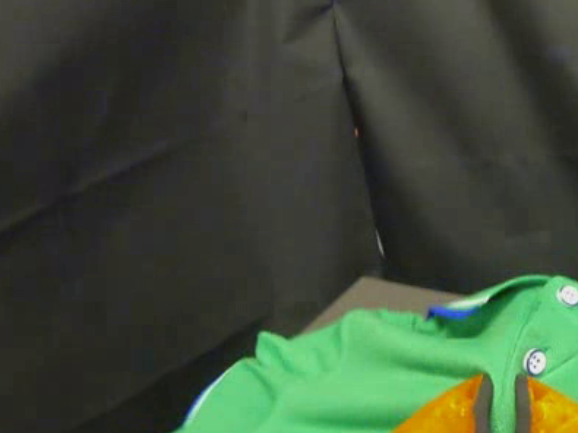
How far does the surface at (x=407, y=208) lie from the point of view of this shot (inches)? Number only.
34.9

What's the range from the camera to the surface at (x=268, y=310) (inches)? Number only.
33.9

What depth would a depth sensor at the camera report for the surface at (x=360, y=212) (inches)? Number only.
34.8

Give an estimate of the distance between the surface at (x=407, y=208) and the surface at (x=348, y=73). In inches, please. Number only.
12.1

